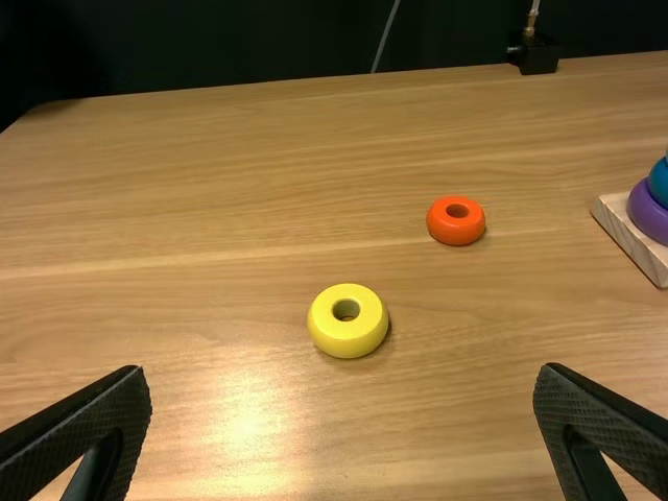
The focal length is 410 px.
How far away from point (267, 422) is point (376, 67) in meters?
0.520

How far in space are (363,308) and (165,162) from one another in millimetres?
296

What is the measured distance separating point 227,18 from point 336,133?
0.255 metres

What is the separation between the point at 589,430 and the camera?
0.213ft

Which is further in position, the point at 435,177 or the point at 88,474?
the point at 435,177

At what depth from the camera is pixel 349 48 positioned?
1.901 feet

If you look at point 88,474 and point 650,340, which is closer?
point 88,474

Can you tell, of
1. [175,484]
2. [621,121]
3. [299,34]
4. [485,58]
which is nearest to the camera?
[175,484]

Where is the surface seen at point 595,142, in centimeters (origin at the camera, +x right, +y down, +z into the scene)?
(25.6, -10.5, 40.1)

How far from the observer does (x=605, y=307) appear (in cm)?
25.5

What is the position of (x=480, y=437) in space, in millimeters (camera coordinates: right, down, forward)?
(71, 94, 202)

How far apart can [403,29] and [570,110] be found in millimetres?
259

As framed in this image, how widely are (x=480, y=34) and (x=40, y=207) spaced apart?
594 mm

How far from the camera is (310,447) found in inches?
8.01

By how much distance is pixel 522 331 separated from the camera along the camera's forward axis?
246mm

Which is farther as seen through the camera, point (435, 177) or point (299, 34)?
point (299, 34)

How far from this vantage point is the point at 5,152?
0.464 metres

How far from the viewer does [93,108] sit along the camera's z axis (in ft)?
1.788

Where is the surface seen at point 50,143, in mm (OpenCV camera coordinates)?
(-337, -124, 475)

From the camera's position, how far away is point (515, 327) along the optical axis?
0.249 meters

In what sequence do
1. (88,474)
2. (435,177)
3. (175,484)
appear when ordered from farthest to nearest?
(435,177), (175,484), (88,474)

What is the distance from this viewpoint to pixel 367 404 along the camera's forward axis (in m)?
0.218

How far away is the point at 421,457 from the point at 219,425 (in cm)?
10.4
